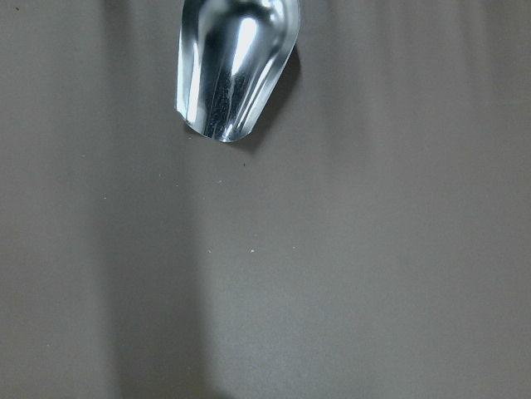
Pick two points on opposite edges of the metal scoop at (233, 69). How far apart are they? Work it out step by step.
Actual size ~ 8.9 cm
Opposite edges: (176, 66), (281, 72)
Size in pixels = sqrt((281 - 176)**2 + (72 - 66)**2) = 105 px
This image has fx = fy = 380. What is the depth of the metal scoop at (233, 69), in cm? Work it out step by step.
Depth = focal length * actual size / size in pixels = 380 * 8.9 / 105 = 32.2 cm
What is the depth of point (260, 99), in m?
0.32
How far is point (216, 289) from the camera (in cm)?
35.1
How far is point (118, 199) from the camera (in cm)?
35.0
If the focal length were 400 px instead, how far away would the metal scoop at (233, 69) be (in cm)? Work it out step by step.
Depth = focal length * actual size / size in pixels = 400 * 8.9 / 105 = 33.9 cm
